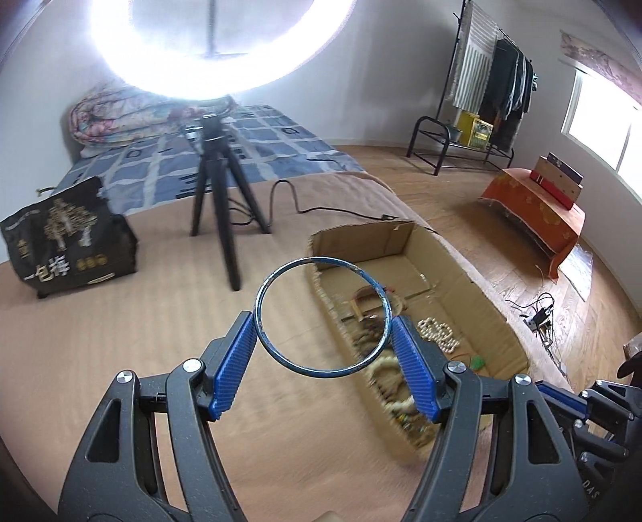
Q: Report the depth value at point column 498, row 170.
A) 39.1 ft
B) 13.1 ft
C) 7.6 ft
D) 22.6 ft
A: C) 7.6 ft
Q: How far off is point column 280, row 51 from whoever took this picture?
A) 0.5 ft
B) 1.2 ft
A: A) 0.5 ft
Q: Need the farther of point column 447, row 273 and point column 462, row 135 from the camera.
A) point column 447, row 273
B) point column 462, row 135
A: B) point column 462, row 135
Q: Between point column 380, row 231 and point column 339, row 107, which is at greater depth?
A) point column 380, row 231
B) point column 339, row 107
A: B) point column 339, row 107
Q: Camera-to-point column 421, row 67 range?
A) 21.0 ft
B) 10.0 ft
C) 4.8 ft
D) 43.9 ft
A: C) 4.8 ft
